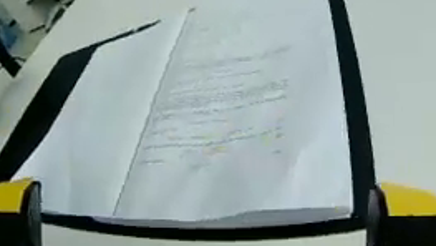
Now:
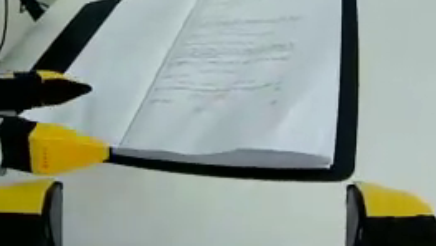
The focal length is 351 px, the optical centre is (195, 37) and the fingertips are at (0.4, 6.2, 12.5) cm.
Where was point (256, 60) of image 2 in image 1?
[249, 104]
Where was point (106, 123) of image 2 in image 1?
[96, 193]
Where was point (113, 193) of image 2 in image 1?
out of view
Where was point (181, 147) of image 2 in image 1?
[182, 213]
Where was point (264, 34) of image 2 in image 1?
[253, 72]
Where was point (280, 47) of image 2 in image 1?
[274, 85]
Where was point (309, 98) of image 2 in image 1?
[316, 142]
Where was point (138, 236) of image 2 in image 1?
out of view
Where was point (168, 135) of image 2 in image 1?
[165, 201]
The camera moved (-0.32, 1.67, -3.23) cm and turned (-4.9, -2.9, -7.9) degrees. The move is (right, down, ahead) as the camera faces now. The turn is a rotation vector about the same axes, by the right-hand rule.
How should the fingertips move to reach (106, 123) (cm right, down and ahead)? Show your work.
In image 1: (96, 193)
Lens distortion: too large to triangulate
Depth by eye ≈ 34.1 cm
Right of the camera ≈ -9.0 cm
Down from the camera ≈ 8.8 cm
From the fingertips = (right, down, depth) - fingertips = (-9.0, 8.8, 34.1) - (0.4, 6.2, 12.5) = (-9.4, 2.6, 21.6) cm
Between the fingers? no
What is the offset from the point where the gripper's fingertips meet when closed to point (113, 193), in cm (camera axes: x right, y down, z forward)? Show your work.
In image 1: out of view, so can't triangulate
Depth by eye ≈ 27.4 cm
Right of the camera ≈ -7.0 cm
Down from the camera ≈ 13.4 cm
From the fingertips = (right, down, depth) - fingertips = (-7.0, 13.4, 27.4) - (0.4, 6.2, 12.5) = (-7.4, 7.2, 14.9) cm
Between the fingers? no
